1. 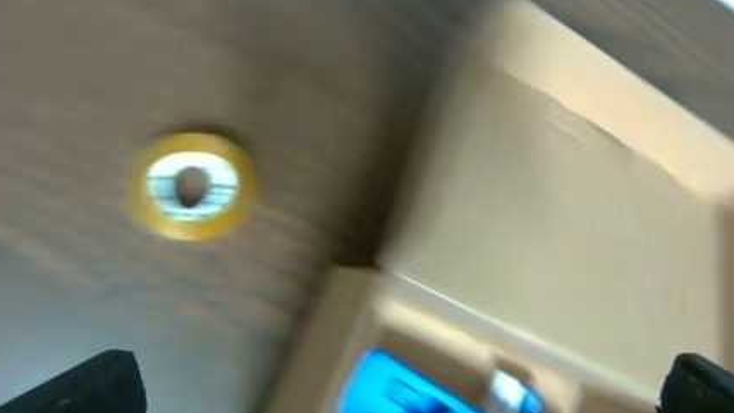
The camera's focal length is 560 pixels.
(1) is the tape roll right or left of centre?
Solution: left
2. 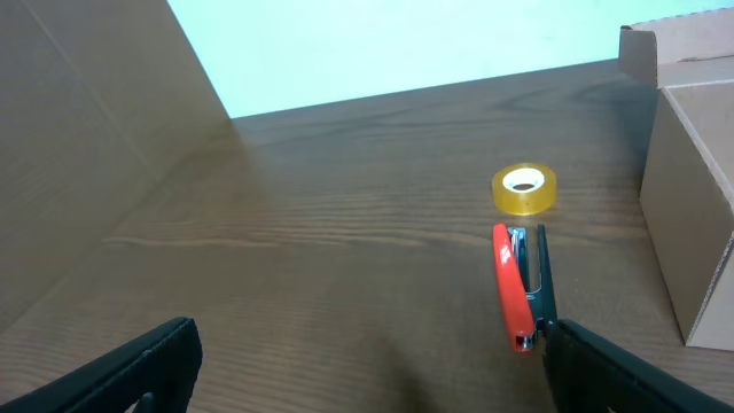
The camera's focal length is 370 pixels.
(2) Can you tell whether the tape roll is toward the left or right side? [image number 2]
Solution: right
